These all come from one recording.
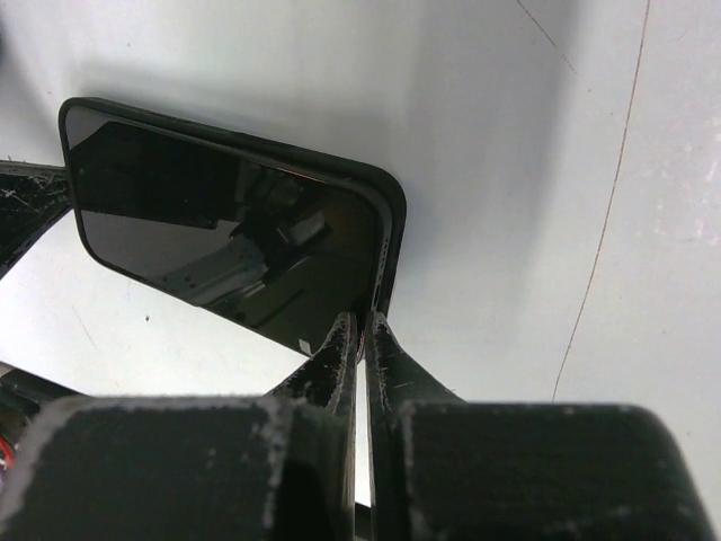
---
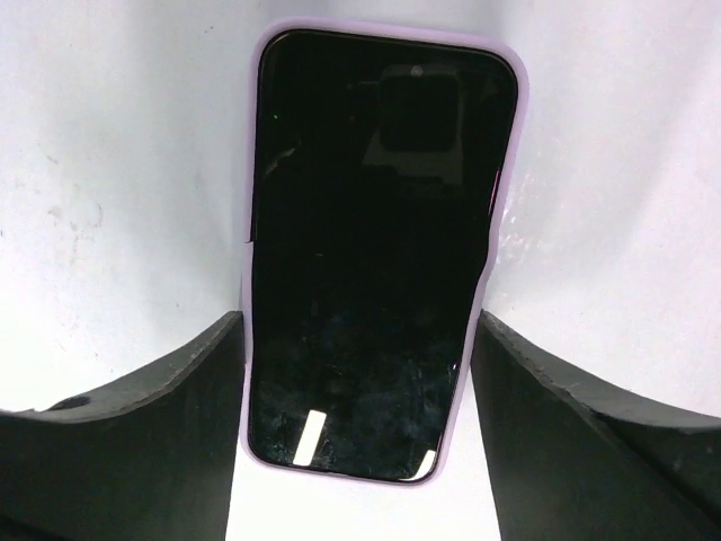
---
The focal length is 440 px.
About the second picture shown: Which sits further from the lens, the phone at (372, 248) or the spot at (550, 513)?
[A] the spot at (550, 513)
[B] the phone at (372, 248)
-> B
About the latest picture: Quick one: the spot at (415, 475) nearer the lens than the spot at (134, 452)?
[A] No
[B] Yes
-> A
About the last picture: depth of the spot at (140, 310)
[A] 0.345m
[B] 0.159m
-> B
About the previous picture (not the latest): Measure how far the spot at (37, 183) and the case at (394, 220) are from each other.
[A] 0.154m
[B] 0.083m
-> A
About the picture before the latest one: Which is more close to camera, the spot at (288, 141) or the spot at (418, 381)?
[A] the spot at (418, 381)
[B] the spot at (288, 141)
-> A
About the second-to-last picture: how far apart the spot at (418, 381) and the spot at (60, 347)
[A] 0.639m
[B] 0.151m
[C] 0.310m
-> C
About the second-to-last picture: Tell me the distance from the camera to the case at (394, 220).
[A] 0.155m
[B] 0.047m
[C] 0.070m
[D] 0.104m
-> A
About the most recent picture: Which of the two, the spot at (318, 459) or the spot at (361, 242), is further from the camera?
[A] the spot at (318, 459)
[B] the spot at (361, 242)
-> A
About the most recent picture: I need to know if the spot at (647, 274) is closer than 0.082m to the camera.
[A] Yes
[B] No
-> B
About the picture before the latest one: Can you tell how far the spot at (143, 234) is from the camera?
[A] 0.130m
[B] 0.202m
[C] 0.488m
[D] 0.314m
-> B
